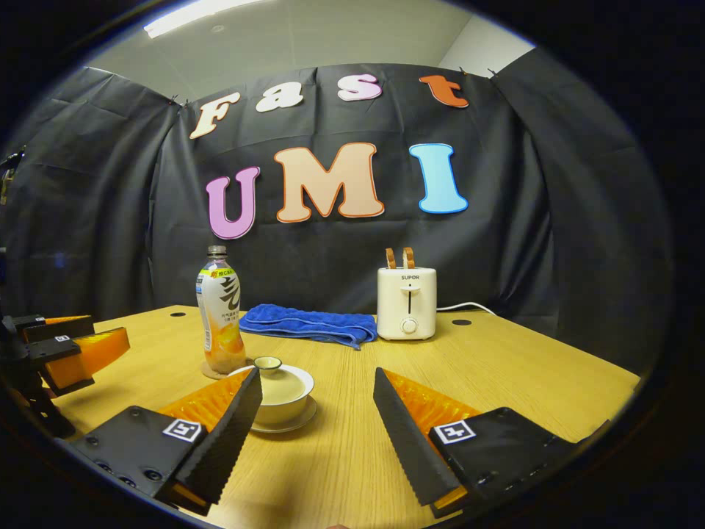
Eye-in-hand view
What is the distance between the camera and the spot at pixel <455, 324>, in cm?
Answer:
56.5
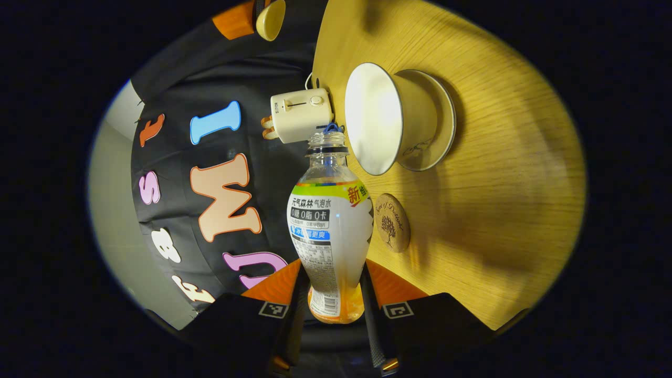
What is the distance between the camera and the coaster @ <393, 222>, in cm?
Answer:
20.4
